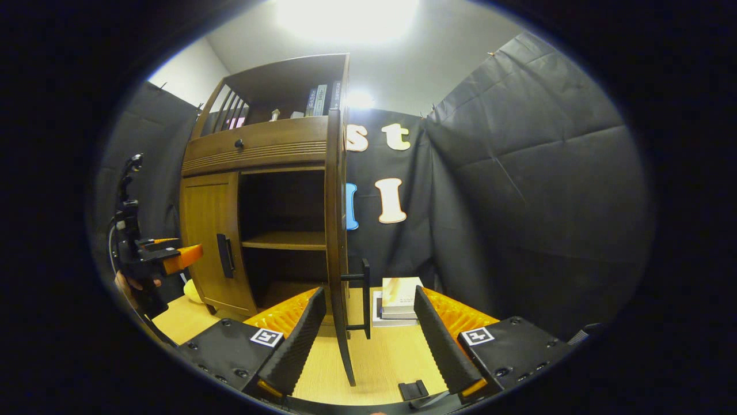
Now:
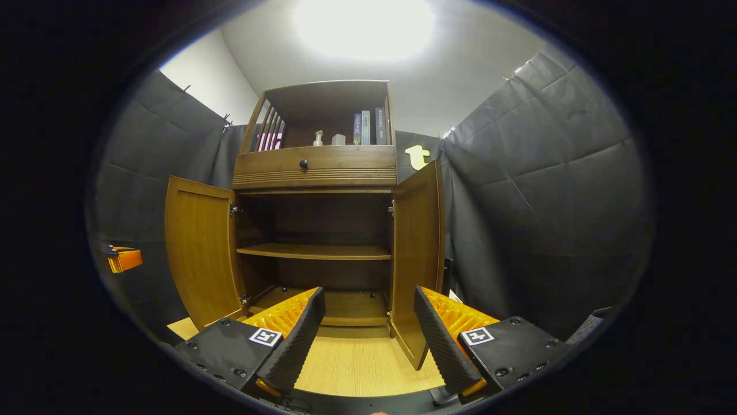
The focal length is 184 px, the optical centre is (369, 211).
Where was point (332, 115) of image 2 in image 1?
[294, 94]
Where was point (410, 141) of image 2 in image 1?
[387, 119]
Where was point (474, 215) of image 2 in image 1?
[454, 199]
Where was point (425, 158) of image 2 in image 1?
[403, 136]
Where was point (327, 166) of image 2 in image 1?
[263, 143]
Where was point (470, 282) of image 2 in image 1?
[450, 274]
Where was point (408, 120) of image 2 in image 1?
[387, 99]
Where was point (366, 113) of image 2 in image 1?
[322, 87]
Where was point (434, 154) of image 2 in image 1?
[414, 133]
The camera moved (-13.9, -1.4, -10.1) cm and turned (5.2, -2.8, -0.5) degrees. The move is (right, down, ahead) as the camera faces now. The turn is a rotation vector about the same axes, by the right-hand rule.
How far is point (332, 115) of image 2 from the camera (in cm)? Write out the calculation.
Match in image 1: (294, 94)
Lens distortion: too large to triangulate
Estimated depth ≈ 90.1 cm
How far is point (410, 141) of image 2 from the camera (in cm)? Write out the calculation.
Match in image 1: (387, 119)
Lens distortion: too large to triangulate
Estimated depth ≈ 151.0 cm
